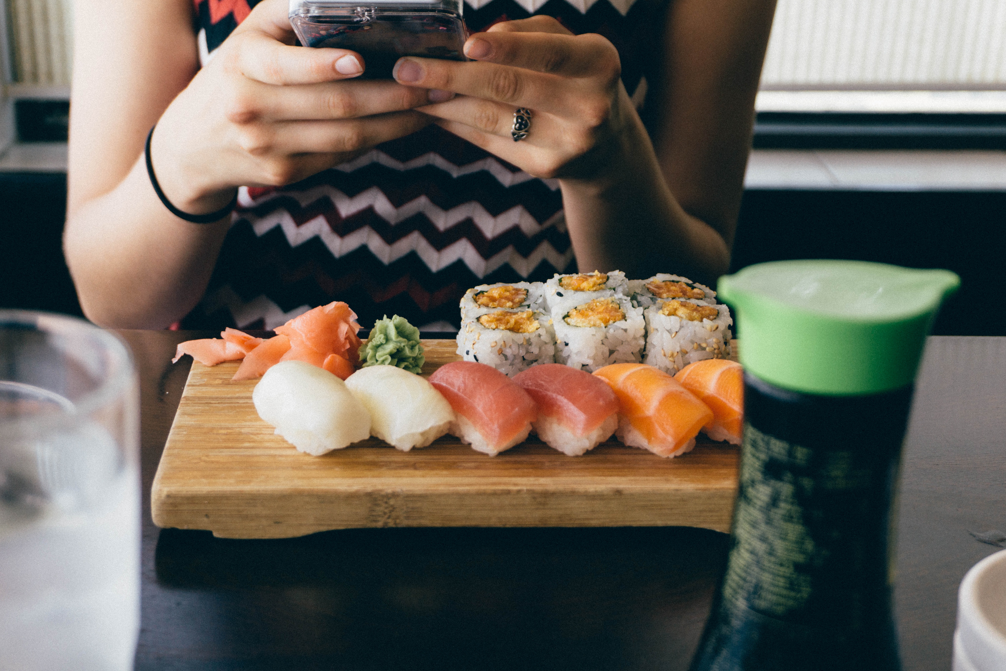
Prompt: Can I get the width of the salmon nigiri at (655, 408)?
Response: I'd estimate 1.2in.

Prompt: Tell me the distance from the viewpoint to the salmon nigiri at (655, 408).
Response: Depth: 16.6in.

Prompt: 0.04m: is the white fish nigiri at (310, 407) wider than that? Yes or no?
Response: No

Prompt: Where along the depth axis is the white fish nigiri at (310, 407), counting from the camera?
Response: Roughly 16.1in from the viewpoint.

